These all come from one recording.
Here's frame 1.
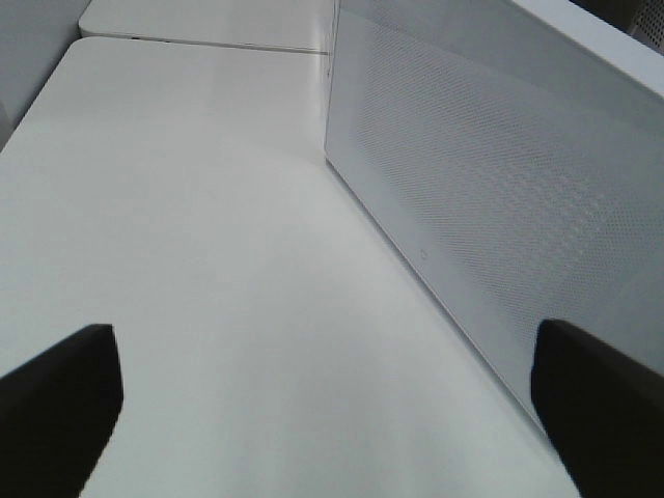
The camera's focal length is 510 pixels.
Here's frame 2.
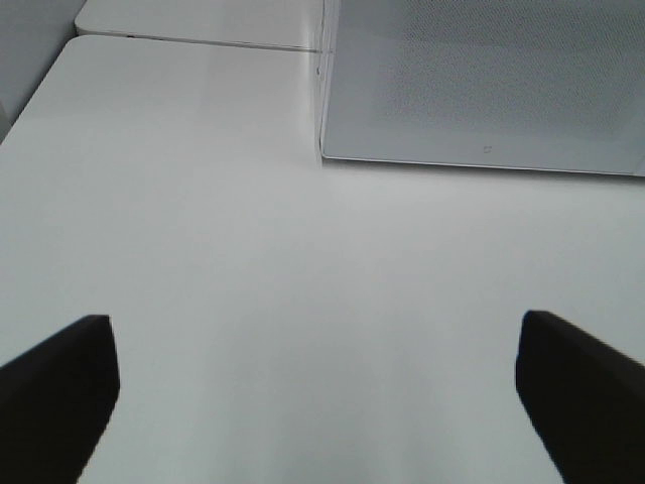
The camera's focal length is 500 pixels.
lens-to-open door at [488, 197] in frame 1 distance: 342 mm.
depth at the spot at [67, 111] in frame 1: 573 mm.
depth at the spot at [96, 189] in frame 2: 492 mm.
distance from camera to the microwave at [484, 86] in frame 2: 454 mm.
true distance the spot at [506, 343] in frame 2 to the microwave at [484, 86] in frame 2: 227 mm.
